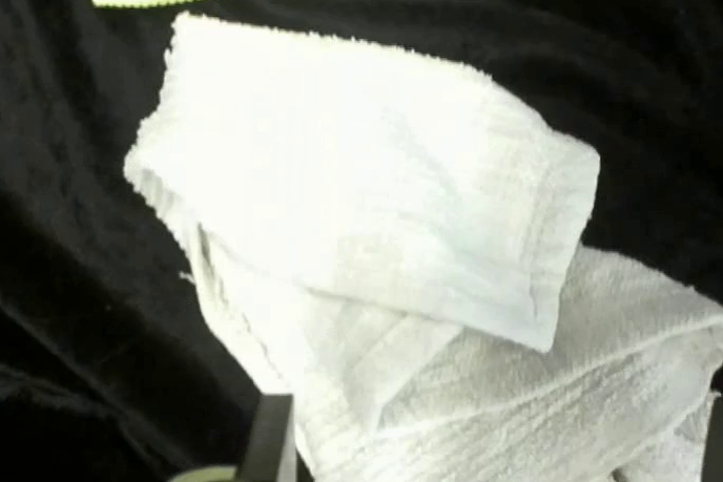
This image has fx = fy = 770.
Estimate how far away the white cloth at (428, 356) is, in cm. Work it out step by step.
Actual size: about 12.2 cm
Opposite edges: (311, 467), (592, 204)
Apparent size = sqrt((592 - 311)^2 + (467 - 204)^2) = 385 px
Depth = focal length * actual size / apparent size = 770 * 12.2 / 385 = 24.4 cm
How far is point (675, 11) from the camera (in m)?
0.24
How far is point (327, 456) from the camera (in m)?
0.25
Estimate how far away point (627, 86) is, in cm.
24.6
